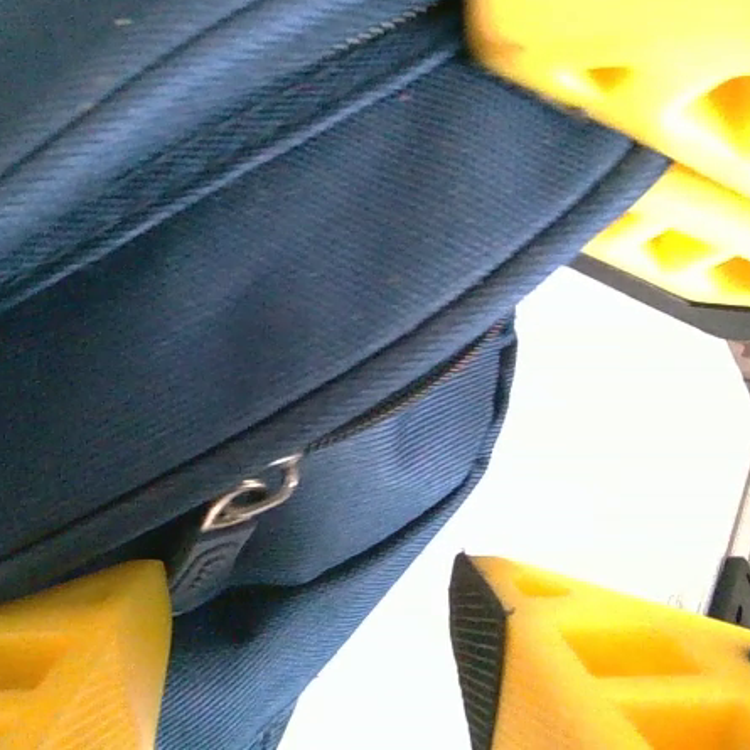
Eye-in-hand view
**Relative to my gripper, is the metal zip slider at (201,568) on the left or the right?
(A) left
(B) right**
(A)

